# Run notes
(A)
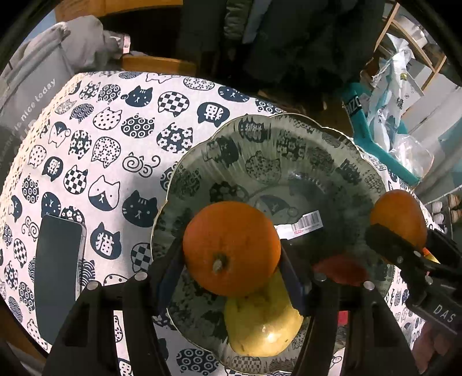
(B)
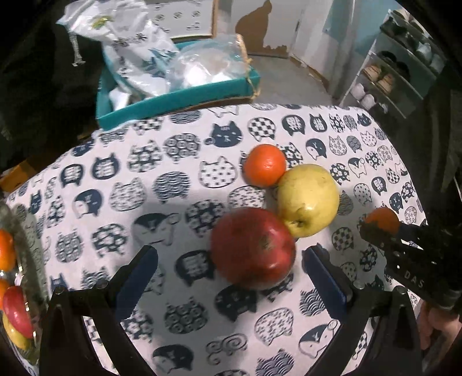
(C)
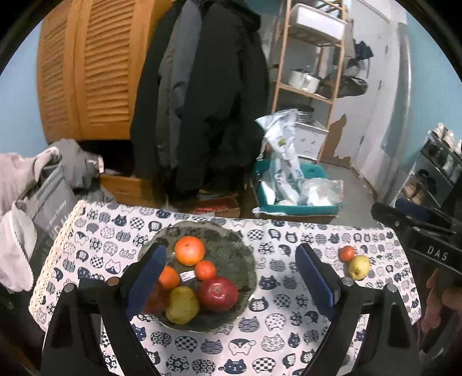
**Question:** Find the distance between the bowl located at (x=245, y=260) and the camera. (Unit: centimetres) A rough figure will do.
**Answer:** Roughly 35 cm.

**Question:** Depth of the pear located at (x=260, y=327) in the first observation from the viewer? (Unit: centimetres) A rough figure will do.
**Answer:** Roughly 9 cm.

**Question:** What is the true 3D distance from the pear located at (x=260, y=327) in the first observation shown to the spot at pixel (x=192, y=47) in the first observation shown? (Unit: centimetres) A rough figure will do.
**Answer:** Roughly 50 cm.

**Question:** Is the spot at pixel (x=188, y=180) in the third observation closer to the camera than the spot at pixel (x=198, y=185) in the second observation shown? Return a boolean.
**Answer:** False

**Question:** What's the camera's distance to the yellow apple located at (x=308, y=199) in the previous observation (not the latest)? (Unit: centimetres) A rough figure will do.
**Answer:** Roughly 14 cm.

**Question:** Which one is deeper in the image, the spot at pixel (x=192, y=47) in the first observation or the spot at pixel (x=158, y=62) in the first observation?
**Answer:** The spot at pixel (x=158, y=62) in the first observation.

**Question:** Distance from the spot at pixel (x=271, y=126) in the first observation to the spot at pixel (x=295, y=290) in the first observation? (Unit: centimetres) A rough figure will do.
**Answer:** Roughly 18 cm.

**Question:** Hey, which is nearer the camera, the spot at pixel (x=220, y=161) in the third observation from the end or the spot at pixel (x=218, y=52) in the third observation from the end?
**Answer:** The spot at pixel (x=220, y=161) in the third observation from the end.

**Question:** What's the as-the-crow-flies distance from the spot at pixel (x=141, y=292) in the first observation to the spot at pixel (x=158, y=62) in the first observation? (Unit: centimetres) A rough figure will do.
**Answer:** Roughly 67 cm.

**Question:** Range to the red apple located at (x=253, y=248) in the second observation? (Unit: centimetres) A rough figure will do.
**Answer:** Roughly 11 cm.

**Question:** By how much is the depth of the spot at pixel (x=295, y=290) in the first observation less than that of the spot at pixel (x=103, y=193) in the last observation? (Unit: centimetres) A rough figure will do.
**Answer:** 68 cm.

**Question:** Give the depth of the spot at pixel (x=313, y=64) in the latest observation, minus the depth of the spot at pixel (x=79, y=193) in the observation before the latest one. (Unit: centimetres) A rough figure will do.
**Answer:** 60 cm.

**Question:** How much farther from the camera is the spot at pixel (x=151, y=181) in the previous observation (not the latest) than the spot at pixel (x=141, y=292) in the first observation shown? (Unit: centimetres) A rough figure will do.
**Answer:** 12 cm.

